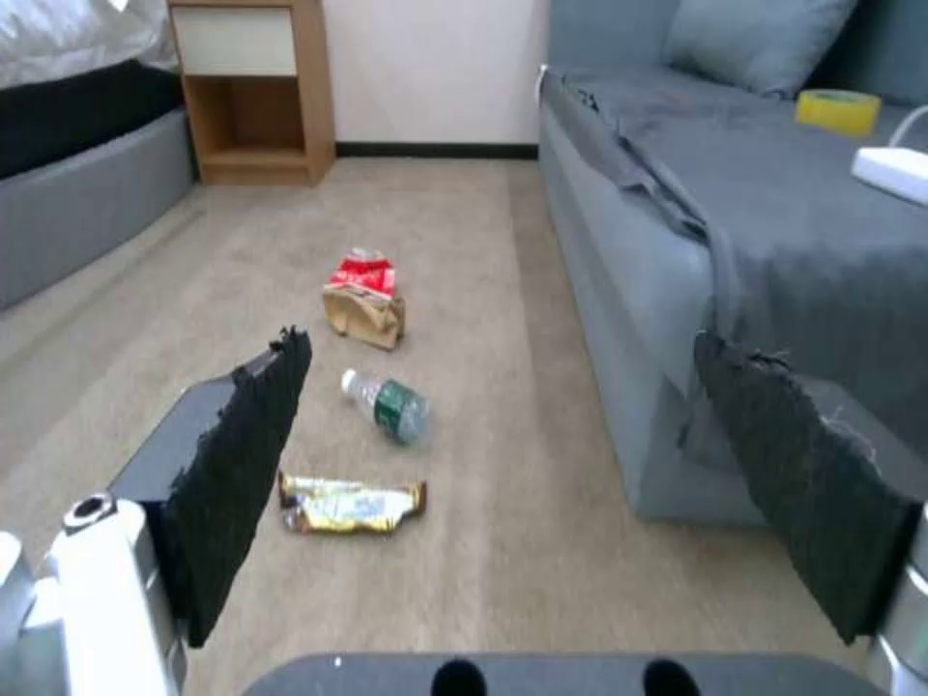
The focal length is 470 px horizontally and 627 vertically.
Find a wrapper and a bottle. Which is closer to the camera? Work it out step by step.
Wrapper: at (354, 504), depth ≈ 63.9 cm
Bottle: at (389, 404), depth ≈ 72.1 cm
Compare the depths: 63.9 < 72.1
Closer to the camera: wrapper
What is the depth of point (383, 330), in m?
0.921
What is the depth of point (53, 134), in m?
1.102
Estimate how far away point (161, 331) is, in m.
0.961
